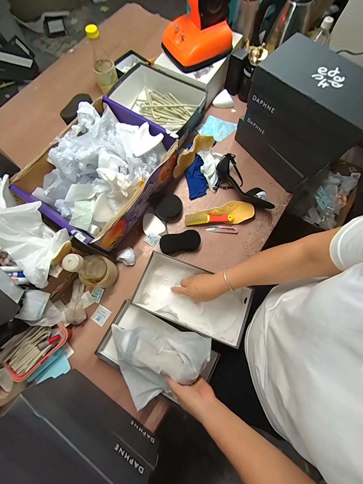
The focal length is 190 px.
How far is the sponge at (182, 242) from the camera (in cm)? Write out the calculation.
Endpoints: (159, 244), (200, 239)
True span ≈ 13.6 cm
Span in pixels = √((200 − 159)² + (244 − 239)²) = 41 px
Depth = focal length × true span / span in pixels = 190 × 13.6 / 41 = 63.0 cm
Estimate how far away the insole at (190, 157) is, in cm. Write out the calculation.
Endpoints: (173, 175), (213, 137)
True span ≈ 19.2 cm
Span in pixels = √((213 − 173)² + (175 − 137)²) = 55 px
Depth = focal length × true span / span in pixels = 190 × 19.2 / 55 = 66.3 cm
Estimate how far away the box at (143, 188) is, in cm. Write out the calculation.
Endpoints: (143, 116), (58, 226)
True span ≈ 43.0 cm
Span in pixels = √((143 − 58)² + (226 − 116)²) = 139 px
Depth = focal length × true span / span in pixels = 190 × 43.0 / 139 = 58.8 cm
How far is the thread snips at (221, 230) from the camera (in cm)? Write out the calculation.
Endpoints: (205, 228), (238, 230)
True span ≈ 10.8 cm
Span in pixels = √((238 − 205)² + (230 − 228)²) = 33 px
Depth = focal length × true span / span in pixels = 190 × 10.8 / 33 = 62.2 cm
